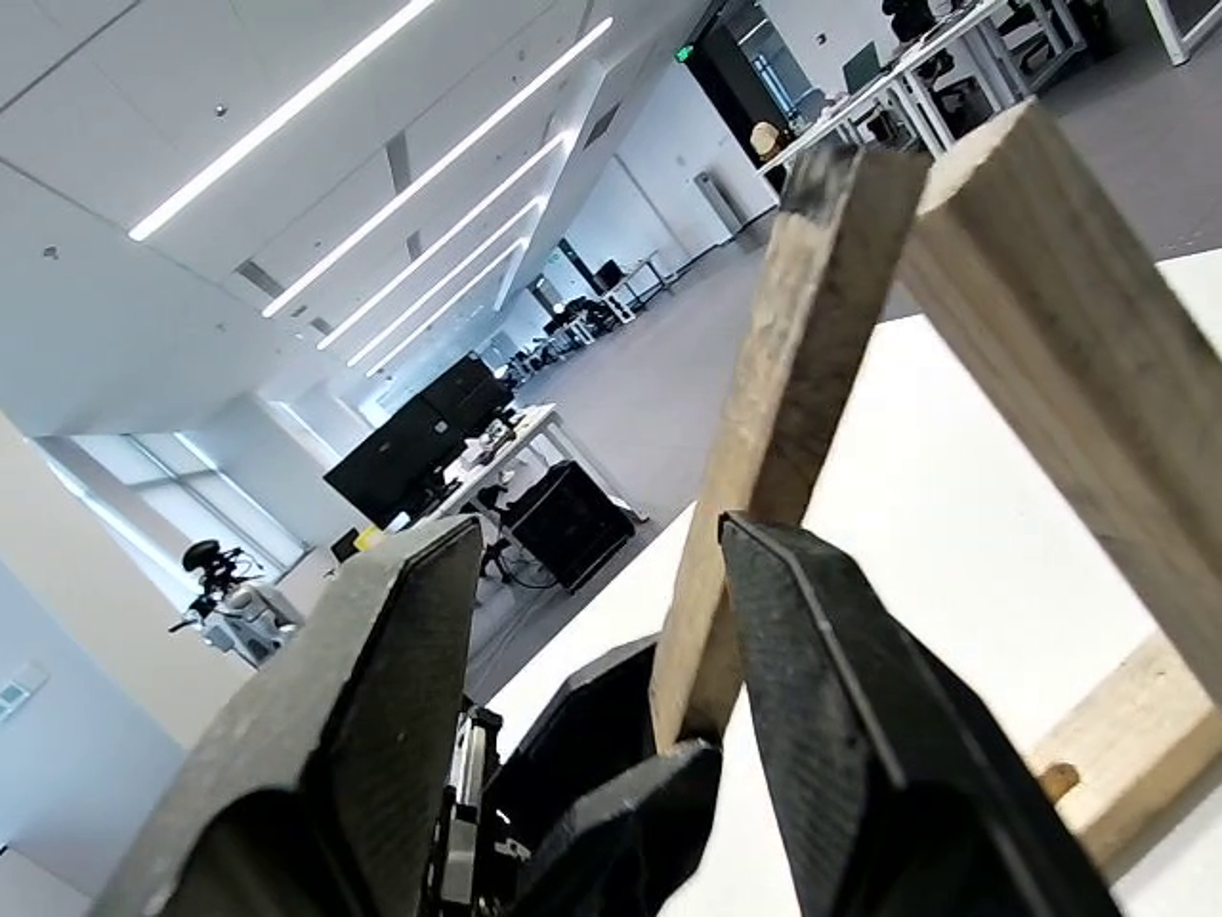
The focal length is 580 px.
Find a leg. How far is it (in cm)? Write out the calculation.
Pixel: (776, 423)
Edges: (676, 740), (867, 147)
Span in the image = √((867 − 676)² + (740 − 147)²) = 623 px
Real span ≈ 10.4 cm
Depth = focal length × real span / span in the image = 580 × 10.4 / 623 = 9.7 cm
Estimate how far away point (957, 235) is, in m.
0.096
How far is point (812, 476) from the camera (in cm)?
9.7
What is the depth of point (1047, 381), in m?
0.100
